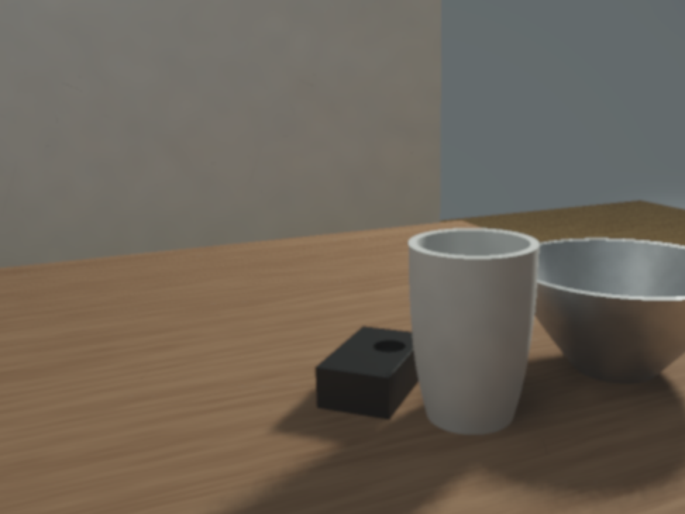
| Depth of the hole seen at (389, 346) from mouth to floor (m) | 0.006 m |
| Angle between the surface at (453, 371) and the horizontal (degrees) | 83 degrees |
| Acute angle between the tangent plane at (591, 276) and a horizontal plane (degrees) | 58 degrees |
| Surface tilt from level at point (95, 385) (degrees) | 0 degrees |
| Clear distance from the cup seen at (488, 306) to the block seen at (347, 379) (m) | 0.010 m |
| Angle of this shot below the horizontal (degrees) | 14 degrees |
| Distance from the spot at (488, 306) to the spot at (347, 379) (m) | 0.095 m |
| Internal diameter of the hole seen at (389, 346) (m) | 0.020 m |
